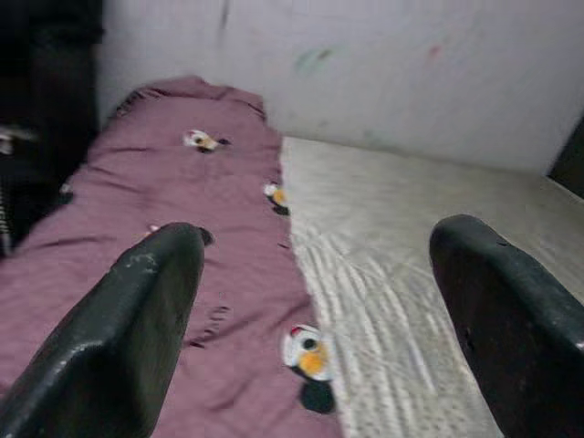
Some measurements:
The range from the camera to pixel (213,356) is 49.1 centimeters.
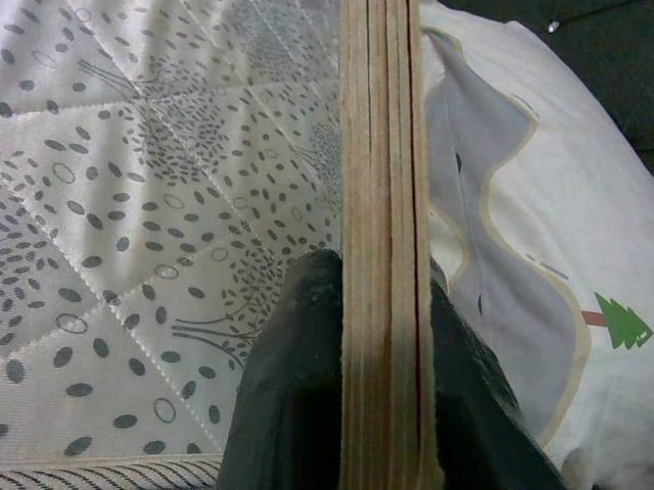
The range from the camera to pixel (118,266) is 18.7 centimeters.
